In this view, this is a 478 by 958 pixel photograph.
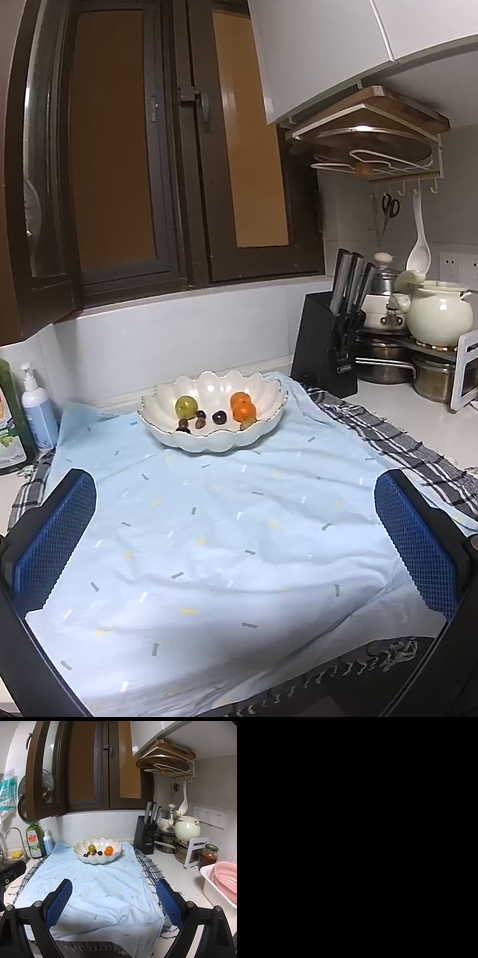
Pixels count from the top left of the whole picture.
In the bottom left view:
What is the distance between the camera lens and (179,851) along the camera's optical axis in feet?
2.004

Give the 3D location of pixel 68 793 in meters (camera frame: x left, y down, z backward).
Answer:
(0.390, -0.368, -0.798)

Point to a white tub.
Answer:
[224, 907]

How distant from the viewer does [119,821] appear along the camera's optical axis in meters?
0.809

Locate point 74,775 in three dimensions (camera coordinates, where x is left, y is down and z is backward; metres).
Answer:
(0.340, -0.518, -0.764)

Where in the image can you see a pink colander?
[233, 884]

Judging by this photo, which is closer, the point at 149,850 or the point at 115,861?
the point at 115,861

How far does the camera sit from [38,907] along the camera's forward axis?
2.29 inches

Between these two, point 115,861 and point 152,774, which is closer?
point 115,861

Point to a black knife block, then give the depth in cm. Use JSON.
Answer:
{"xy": [145, 835], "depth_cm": 67.9}

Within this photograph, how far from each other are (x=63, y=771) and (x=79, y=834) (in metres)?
0.467

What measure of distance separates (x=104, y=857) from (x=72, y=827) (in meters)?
0.363

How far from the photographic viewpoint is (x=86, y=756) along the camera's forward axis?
73.1 cm

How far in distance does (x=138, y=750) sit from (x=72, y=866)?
806 millimetres

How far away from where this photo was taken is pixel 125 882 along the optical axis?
17.90 inches

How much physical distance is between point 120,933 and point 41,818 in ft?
1.880

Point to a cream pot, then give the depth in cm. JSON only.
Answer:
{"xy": [187, 830], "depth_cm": 52.1}

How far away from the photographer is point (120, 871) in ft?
1.726

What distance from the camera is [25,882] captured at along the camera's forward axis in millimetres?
393

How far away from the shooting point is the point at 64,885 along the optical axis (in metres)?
0.091

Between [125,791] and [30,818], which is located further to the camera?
[125,791]
